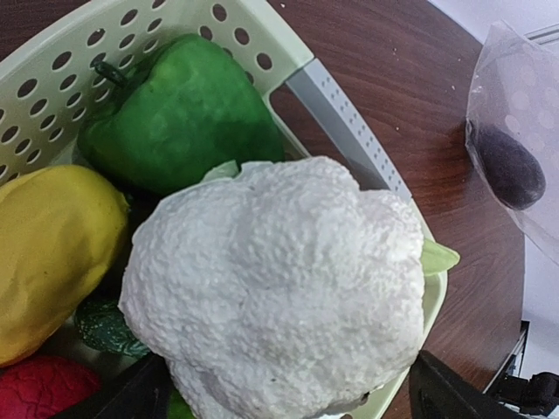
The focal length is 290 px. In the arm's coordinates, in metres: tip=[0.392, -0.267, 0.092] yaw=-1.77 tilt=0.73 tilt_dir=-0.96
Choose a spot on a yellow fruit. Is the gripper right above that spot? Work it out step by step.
Yellow fruit: pixel (63, 214)
Where the gripper would land: (290, 370)
Offset right in the image ≈ -0.076 m
Offset up in the image ≈ 0.053 m
Image right, in the arm's axes = (cos(yaw), sin(yaw)) = (cos(-1.77), sin(-1.77)) = (-0.198, -0.980)
Image up, in the arm's axes = (-sin(yaw), cos(yaw)) = (0.980, -0.198)
Move = offset right × image right + offset up × image up = -0.076 × (-0.198, -0.980) + 0.053 × (0.980, -0.198) = (0.067, 0.064) m
Target = tip + move = (0.392, -0.267) + (0.067, 0.064) = (0.459, -0.203) m
Distance to move = √(0.067² + 0.064²) = 0.093 m
Lined up (within 0.02 m)? 0.093 ≥ 0.02, so no
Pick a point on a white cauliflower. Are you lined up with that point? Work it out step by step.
White cauliflower: pixel (272, 284)
Where the gripper would land: (290, 370)
Offset right in the image ≈ -0.018 m
Offset up in the image ≈ 0.035 m
Image right, in the arm's axes = (cos(yaw), sin(yaw)) = (cos(-1.77), sin(-1.77)) = (-0.198, -0.980)
Image up, in the arm's axes = (-sin(yaw), cos(yaw)) = (0.980, -0.198)
Move = offset right × image right + offset up × image up = -0.018 × (-0.198, -0.980) + 0.035 × (0.980, -0.198) = (0.038, 0.011) m
Target = tip + move = (0.392, -0.267) + (0.038, 0.011) = (0.430, -0.256) m
Distance to move = √(0.038² + 0.011²) = 0.040 m
Lined up (within 0.02 m)? 0.040 ≥ 0.02, so no
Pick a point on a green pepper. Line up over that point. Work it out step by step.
Green pepper: pixel (185, 113)
Where the gripper would land: (290, 370)
Offset right in the image ≈ -0.035 m
Offset up in the image ≈ 0.088 m
Image right, in the arm's axes = (cos(yaw), sin(yaw)) = (cos(-1.77), sin(-1.77)) = (-0.198, -0.980)
Image up, in the arm's axes = (-sin(yaw), cos(yaw)) = (0.980, -0.198)
Move = offset right × image right + offset up × image up = -0.035 × (-0.198, -0.980) + 0.088 × (0.980, -0.198) = (0.093, 0.017) m
Target = tip + move = (0.392, -0.267) + (0.093, 0.017) = (0.485, -0.250) m
Distance to move = √(0.093² + 0.017²) = 0.095 m
Lined up before moving (within 0.02 m)? 0.095 ≥ 0.02, so no
